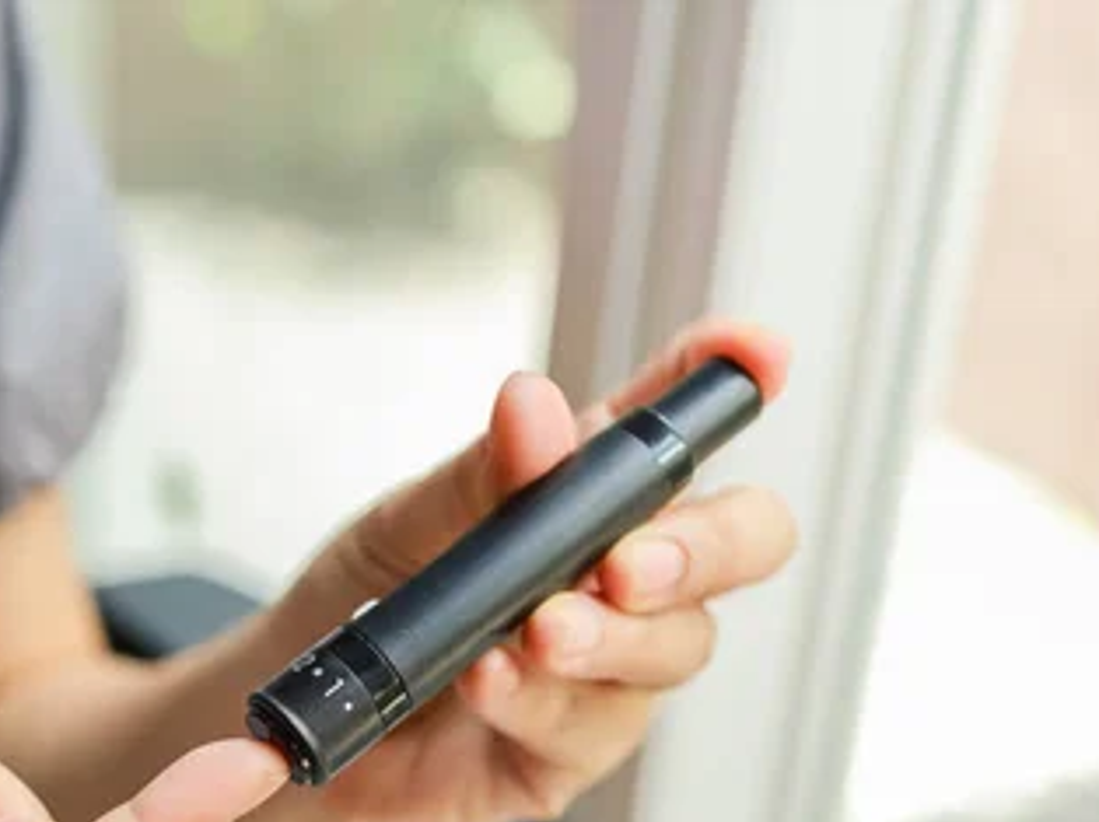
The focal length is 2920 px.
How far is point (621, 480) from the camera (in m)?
0.49
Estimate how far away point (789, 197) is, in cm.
57.2
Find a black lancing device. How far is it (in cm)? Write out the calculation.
Position in the image: (495, 578)
Endpoints: (278, 746), (750, 379)
Apparent span = sqrt((750 - 278)^2 + (746 - 379)^2) = 598 px
Physical span ≈ 9.8 cm
Depth = focal length * physical span / apparent span = 2920 * 9.8 / 598 = 47.9 cm
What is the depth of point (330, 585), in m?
0.56
